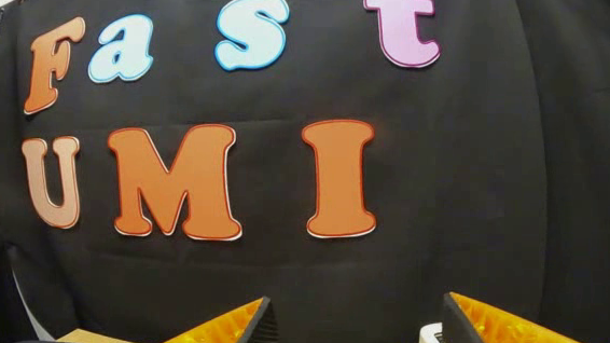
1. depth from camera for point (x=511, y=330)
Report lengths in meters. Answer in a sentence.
From where the picture was taken, point (x=511, y=330) is about 0.100m away.
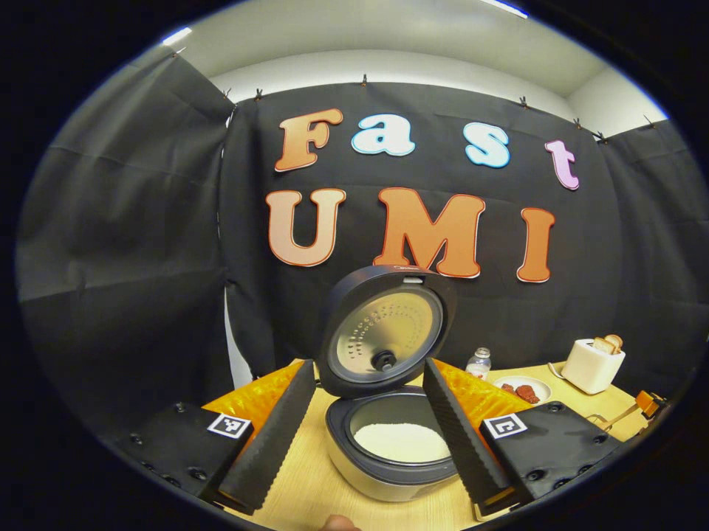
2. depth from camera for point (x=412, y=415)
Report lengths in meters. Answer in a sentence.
From where the picture was taken, point (x=412, y=415) is about 0.312m away.
